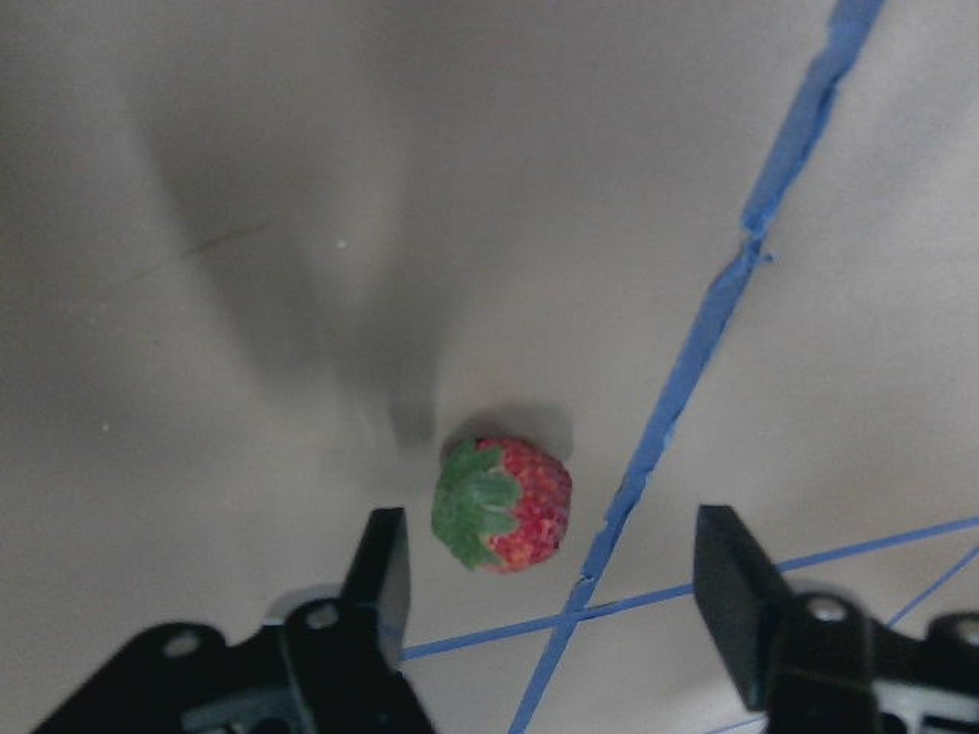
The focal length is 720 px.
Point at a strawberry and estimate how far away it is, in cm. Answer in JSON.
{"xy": [500, 505], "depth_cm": 15.7}
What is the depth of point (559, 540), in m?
0.167
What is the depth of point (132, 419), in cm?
13.7
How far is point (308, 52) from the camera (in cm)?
10.0
